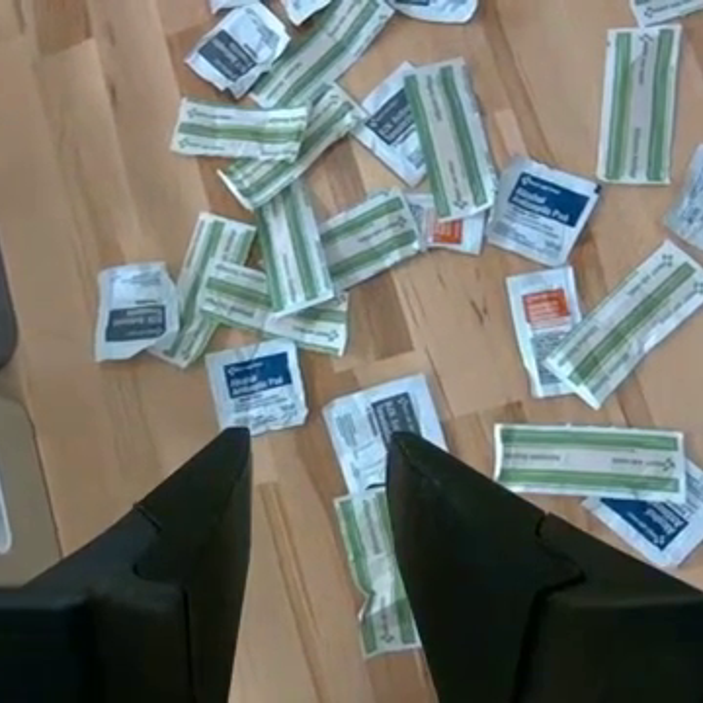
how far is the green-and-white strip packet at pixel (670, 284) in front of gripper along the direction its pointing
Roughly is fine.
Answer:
21 centimeters along the approach axis.
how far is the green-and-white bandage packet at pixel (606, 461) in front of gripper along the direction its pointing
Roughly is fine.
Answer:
17 centimeters along the approach axis.
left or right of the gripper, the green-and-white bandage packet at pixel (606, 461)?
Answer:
Confirmed: right.
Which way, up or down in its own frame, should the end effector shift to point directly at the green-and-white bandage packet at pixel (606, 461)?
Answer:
You'd move down.
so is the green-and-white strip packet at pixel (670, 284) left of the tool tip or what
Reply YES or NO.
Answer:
NO
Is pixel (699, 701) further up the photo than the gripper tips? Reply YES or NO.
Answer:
NO.
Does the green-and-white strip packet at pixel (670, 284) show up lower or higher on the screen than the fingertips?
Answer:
In the image, the green-and-white strip packet at pixel (670, 284) appears higher than the fingertips.
